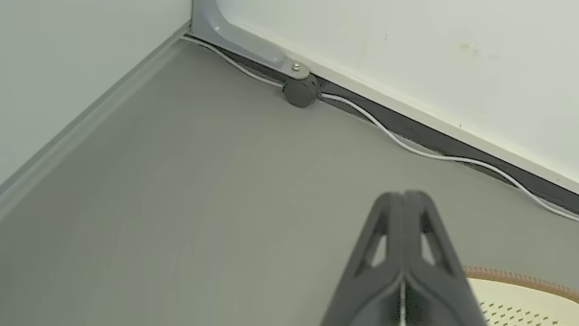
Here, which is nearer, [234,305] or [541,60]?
[234,305]

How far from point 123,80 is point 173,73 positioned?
12.2 centimetres

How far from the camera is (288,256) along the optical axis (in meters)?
0.564

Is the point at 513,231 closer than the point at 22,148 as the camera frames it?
No

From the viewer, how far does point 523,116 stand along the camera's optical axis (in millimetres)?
659

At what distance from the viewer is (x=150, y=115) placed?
665mm

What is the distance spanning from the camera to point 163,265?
0.529 meters

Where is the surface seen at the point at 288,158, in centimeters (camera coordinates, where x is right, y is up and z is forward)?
(0.0, 0.5, 66.5)

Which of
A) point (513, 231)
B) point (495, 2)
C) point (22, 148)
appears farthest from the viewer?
point (513, 231)

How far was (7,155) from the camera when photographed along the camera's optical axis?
47.0 cm

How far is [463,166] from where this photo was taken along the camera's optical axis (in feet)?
2.408

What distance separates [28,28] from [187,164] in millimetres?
238

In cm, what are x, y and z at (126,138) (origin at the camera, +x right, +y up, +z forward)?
(-19.8, 2.9, 63.0)

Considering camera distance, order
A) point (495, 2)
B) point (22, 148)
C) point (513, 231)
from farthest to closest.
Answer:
point (513, 231)
point (495, 2)
point (22, 148)

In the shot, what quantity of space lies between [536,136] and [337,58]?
33.1 cm

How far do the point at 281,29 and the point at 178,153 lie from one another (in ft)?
0.793

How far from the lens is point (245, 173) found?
0.634 m

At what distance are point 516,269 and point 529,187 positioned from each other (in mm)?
172

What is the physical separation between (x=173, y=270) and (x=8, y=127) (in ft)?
0.664

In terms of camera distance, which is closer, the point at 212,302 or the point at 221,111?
the point at 212,302

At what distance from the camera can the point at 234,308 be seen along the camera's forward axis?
1.672 feet

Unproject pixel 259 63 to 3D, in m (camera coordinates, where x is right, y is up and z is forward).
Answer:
(-0.043, 0.150, 0.743)

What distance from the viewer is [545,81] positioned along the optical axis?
612 millimetres
